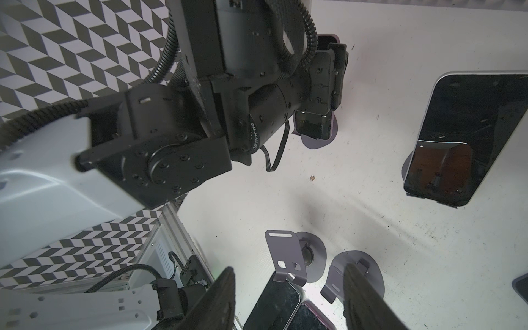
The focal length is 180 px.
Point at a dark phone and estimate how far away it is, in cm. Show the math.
Pixel: (477, 107)
Opposite edges: (447, 204), (488, 73)
Size in pixels = sqrt((488 - 447)^2 + (204 - 73)^2) = 137 px
Actual size: about 13.8 cm
Depth = focal length * actual size / size in pixels = 180 * 13.8 / 137 = 18.1 cm
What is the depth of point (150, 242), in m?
0.591
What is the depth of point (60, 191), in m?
0.109
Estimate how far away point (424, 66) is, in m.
0.332
